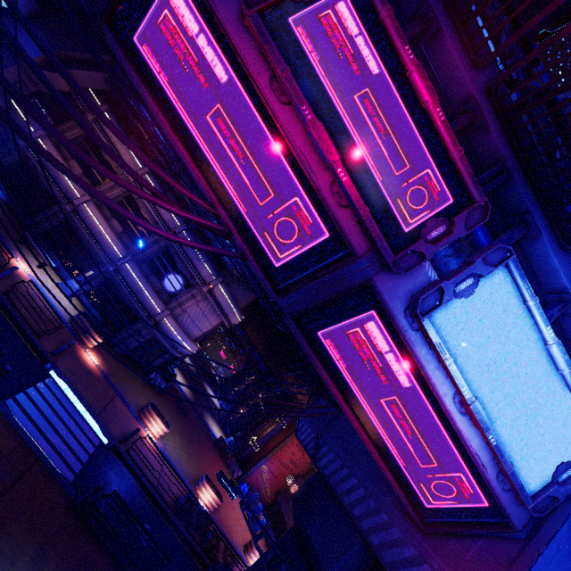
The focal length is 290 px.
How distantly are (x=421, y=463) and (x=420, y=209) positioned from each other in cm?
412

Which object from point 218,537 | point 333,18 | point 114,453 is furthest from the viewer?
point 218,537

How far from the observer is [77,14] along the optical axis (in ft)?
56.8

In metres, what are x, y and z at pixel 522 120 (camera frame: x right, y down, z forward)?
(3.75, -2.60, 4.52)

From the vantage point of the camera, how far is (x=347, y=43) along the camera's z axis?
344cm

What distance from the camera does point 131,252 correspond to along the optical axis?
2147 cm

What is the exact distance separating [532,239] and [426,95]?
3080 mm

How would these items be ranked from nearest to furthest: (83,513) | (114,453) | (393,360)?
1. (393,360)
2. (83,513)
3. (114,453)

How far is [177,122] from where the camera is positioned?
4.19 meters

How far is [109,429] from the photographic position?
14.4 meters

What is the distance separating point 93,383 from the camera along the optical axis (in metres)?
15.7

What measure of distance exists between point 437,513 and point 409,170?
5736 mm

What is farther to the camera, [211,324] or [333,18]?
[211,324]

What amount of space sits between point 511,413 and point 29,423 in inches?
571

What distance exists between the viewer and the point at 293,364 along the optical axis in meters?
26.2

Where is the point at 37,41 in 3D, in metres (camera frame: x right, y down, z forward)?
(-3.48, -3.42, 4.00)

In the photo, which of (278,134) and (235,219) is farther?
(235,219)

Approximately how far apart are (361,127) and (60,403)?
15.9 metres

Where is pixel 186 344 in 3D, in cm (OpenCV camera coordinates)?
(-796, 475, 2284)

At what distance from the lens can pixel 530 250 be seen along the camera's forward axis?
15.9 feet

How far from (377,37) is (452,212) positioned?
7.71 ft

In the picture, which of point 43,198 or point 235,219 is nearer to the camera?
point 235,219

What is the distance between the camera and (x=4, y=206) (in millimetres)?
19172
